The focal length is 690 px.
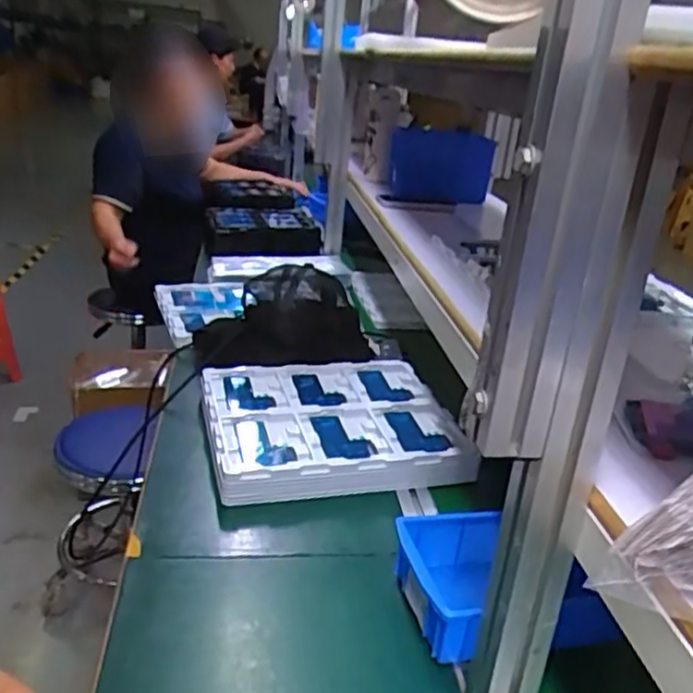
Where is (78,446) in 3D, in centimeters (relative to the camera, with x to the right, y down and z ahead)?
(-56.0, 20.9, 143.2)

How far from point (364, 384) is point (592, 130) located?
0.690m

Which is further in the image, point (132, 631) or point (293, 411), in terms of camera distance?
point (293, 411)

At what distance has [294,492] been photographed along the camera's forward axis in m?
0.793

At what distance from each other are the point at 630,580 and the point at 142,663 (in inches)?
15.91

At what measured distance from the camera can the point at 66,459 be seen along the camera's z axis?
140.6 cm

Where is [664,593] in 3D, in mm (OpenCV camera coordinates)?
(172, 134, 372)

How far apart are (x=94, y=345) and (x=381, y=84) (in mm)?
1404

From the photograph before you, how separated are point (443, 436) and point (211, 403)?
31.4cm

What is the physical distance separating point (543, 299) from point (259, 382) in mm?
671

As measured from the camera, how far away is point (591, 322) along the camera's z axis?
416 mm

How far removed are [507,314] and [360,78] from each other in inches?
40.43

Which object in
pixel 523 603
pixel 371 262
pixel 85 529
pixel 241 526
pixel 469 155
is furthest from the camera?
pixel 371 262

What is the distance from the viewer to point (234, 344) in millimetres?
1027

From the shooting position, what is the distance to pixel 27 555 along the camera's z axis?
168.8 centimetres

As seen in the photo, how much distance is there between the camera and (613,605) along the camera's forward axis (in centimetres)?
38.0

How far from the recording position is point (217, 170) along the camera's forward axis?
234.4 cm

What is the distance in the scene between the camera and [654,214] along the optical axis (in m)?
0.398

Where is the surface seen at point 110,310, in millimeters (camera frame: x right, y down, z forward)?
(-771, -116, 2241)

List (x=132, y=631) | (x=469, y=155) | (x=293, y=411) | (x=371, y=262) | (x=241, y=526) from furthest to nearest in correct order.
(x=371, y=262)
(x=469, y=155)
(x=293, y=411)
(x=241, y=526)
(x=132, y=631)

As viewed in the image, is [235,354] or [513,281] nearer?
[513,281]

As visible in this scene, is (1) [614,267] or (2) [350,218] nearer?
(1) [614,267]

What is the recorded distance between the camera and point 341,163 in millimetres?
1722
